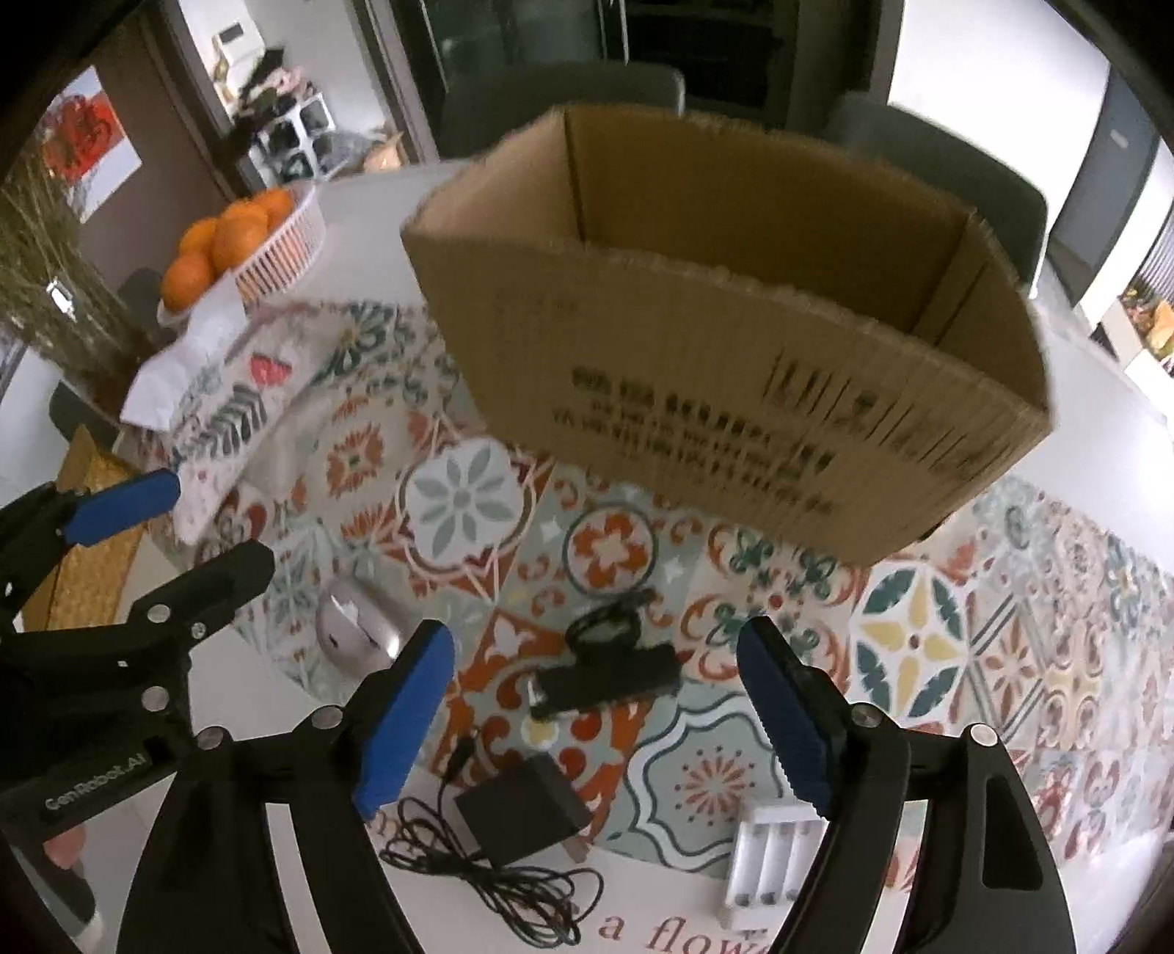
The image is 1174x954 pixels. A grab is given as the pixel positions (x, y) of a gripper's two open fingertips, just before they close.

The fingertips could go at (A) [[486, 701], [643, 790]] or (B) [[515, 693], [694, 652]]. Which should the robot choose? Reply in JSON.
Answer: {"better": "B", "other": "slips"}

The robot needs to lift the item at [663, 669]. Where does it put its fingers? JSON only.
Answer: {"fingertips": [[583, 594], [616, 727]]}

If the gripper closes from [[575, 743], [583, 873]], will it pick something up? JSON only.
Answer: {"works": false, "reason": "slips"}

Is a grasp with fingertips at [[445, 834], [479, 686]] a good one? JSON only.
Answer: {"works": false, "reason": "slips"}

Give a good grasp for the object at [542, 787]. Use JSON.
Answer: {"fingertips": [[493, 751], [561, 854]]}

